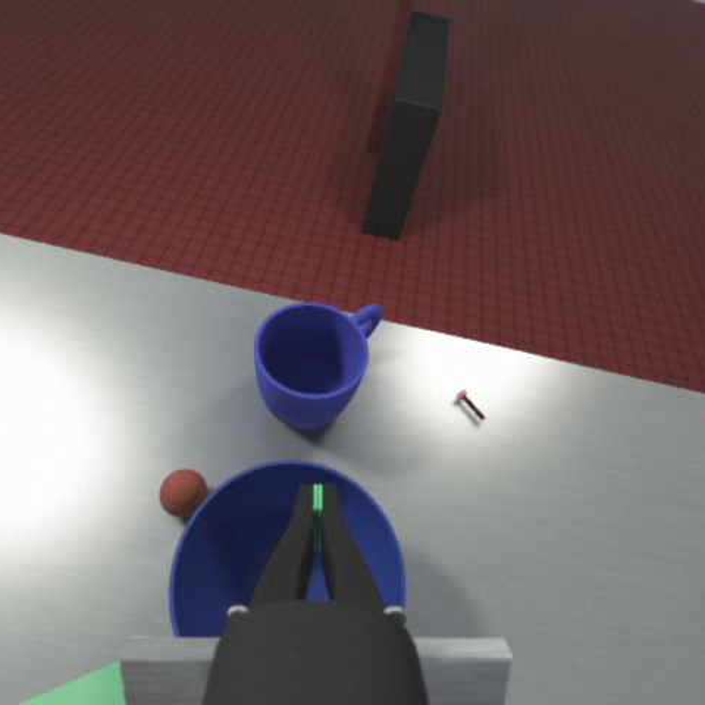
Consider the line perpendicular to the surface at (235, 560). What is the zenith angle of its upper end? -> 44°
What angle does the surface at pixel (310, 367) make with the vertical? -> 90°
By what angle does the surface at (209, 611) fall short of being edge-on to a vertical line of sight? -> 36°
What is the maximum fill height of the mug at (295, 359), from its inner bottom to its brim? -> 6 centimeters
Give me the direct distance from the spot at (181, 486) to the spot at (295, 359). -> 13 centimeters
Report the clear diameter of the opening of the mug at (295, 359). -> 7 centimeters
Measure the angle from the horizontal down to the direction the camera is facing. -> 55°
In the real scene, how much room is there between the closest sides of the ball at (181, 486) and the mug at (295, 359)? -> 6 centimeters
